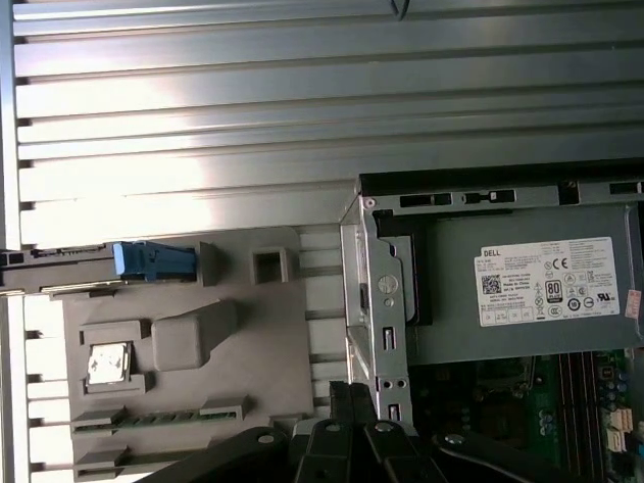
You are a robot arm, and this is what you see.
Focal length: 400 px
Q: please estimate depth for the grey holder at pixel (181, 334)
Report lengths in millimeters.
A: Approximately 226 millimeters
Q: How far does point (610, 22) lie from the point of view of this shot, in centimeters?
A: Approximately 39.4 centimeters
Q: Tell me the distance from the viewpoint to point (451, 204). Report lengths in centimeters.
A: Approximately 20.9 centimeters
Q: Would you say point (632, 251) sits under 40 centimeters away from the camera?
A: Yes
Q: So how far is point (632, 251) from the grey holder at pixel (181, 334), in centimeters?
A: Approximately 25.4 centimeters
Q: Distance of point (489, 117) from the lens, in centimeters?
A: Approximately 38.7 centimeters
